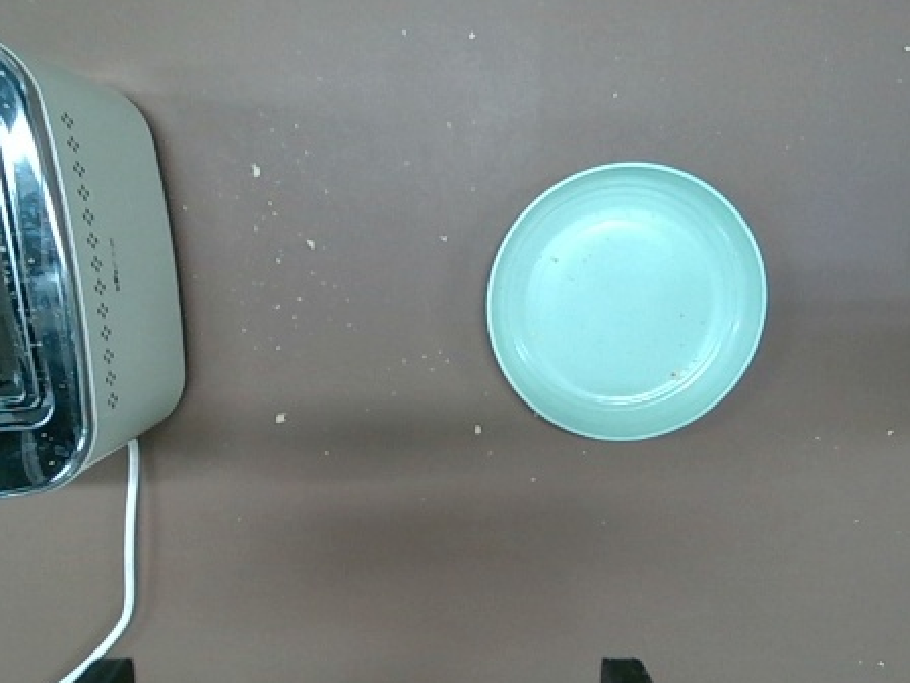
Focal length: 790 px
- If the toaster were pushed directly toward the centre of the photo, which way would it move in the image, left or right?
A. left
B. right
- B.
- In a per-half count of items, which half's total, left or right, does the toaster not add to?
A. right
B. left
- A.
